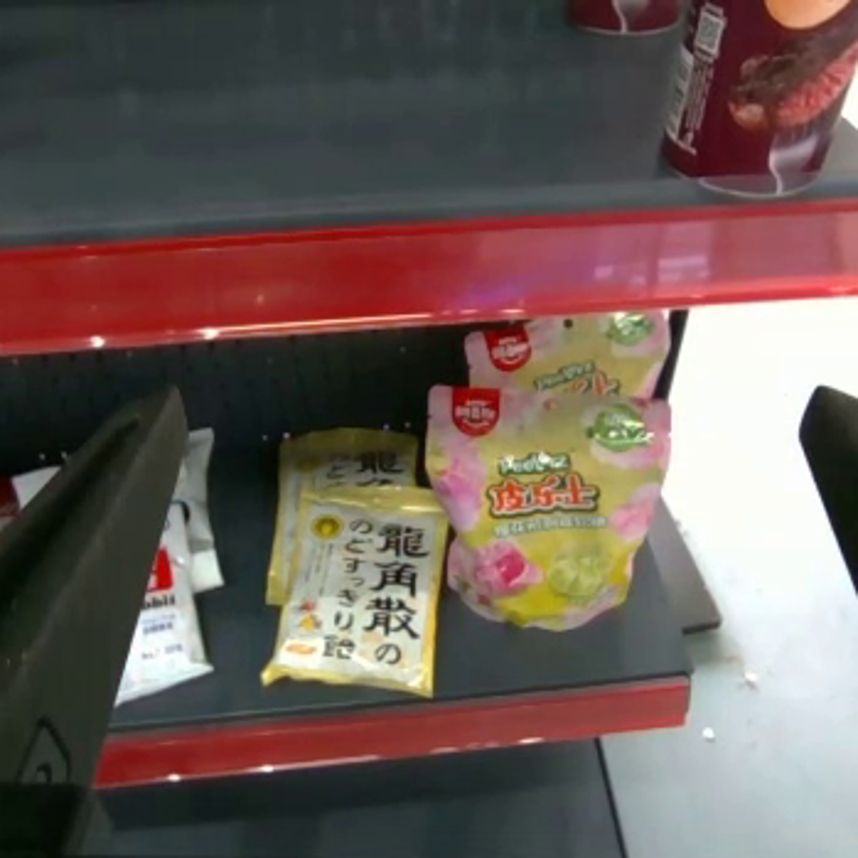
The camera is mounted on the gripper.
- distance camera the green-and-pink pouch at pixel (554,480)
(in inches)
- The depth is 23.7 inches.
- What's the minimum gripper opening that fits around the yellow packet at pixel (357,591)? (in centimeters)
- Just about 12.2 centimeters.
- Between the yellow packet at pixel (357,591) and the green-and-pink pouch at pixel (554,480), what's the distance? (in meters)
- That's roughly 0.196 meters.
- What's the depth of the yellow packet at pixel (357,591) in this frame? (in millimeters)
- It's about 680 millimeters away.
